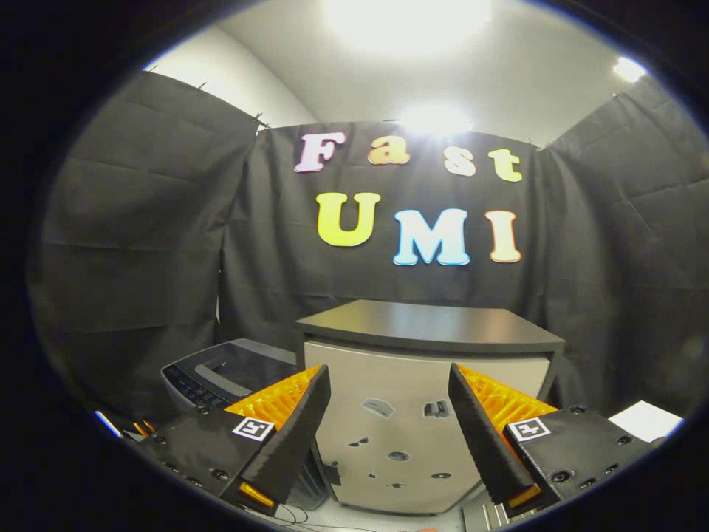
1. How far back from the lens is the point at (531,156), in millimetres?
978
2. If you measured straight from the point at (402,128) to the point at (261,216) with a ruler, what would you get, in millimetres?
989
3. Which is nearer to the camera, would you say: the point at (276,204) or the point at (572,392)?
point at (572,392)
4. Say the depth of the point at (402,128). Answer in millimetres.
1183
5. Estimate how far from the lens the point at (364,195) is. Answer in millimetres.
1187
